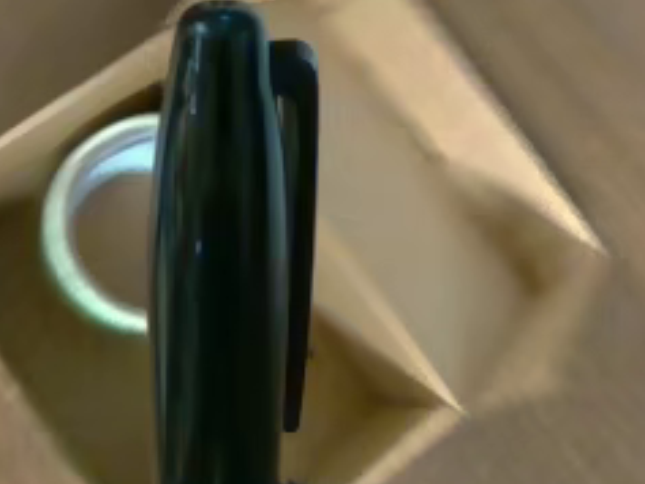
the black pen near (x=219, y=281) / point (x=104, y=395) distance = 36.0 cm
how much farther point (x=545, y=183) is than point (x=172, y=251) = 37.7 cm
camera depth of the black pen near (x=219, y=281) = 7.8 cm
sensor-to-point (x=126, y=463) distance = 41.5 cm
depth to point (x=104, y=395) = 41.7 cm
range offset point (x=510, y=85) behind point (x=53, y=333) = 7.5 cm
